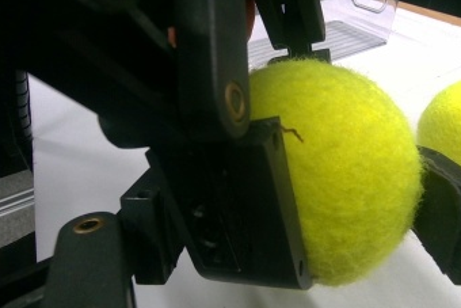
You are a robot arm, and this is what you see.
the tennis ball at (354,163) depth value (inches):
2.3
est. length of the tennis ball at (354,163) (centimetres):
5.1
